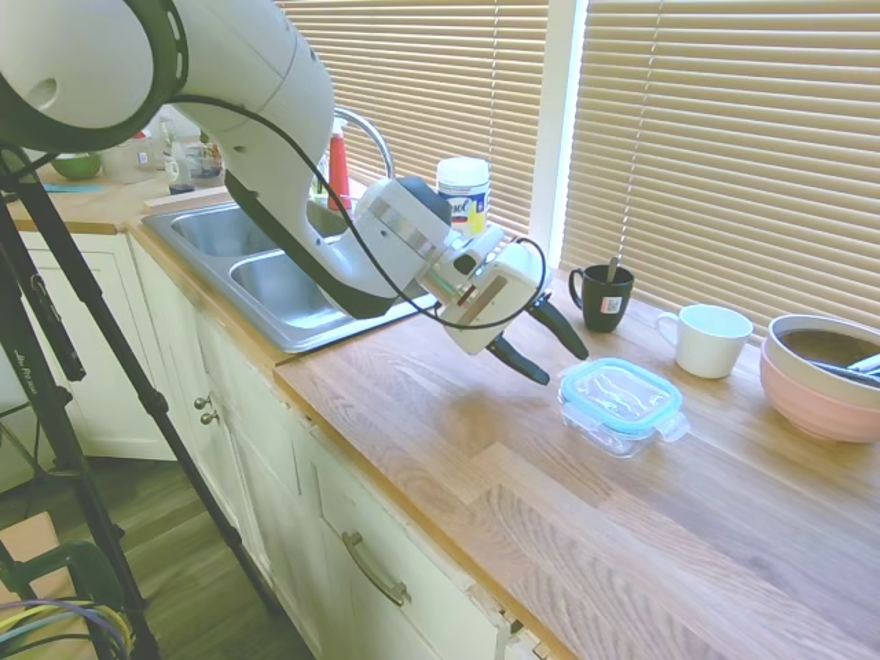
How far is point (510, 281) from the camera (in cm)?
66.1
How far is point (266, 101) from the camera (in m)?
0.41
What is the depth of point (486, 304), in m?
0.71
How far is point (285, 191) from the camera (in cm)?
47.6
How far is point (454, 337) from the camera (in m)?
0.79
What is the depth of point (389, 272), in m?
0.61
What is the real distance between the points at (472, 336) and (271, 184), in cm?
38.1
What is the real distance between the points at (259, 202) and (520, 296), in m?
0.33
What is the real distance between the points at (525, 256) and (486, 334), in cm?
14.0
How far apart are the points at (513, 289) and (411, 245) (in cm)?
14.4
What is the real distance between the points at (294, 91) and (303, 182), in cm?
8.3
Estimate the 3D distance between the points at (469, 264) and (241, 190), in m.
0.28
